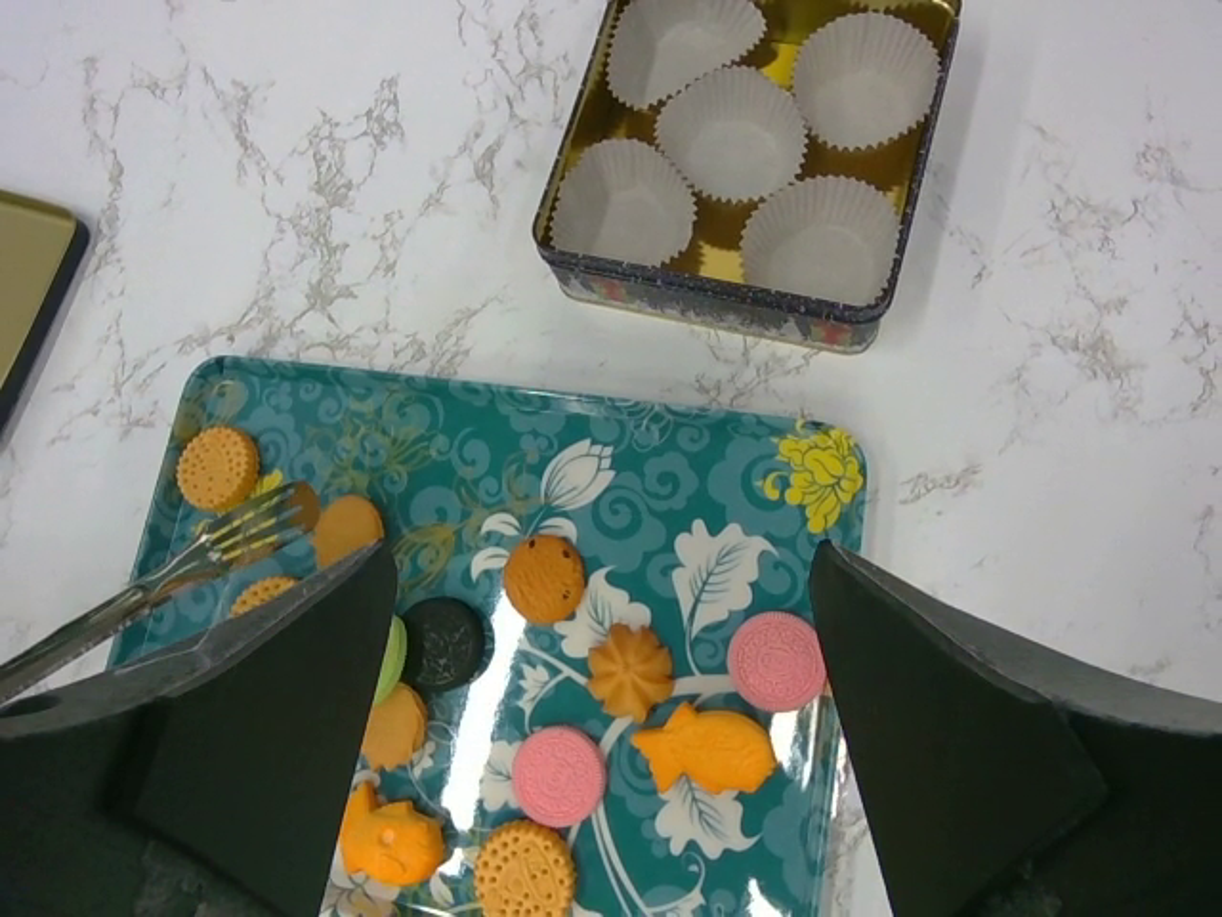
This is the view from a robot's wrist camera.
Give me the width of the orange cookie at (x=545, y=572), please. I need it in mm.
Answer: 40
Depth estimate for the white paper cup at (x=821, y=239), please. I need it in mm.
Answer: 375
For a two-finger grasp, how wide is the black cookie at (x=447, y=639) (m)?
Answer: 0.038
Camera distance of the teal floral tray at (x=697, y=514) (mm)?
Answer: 366
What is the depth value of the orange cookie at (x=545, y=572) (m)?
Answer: 0.368
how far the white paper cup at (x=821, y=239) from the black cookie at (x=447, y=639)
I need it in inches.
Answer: 10.7
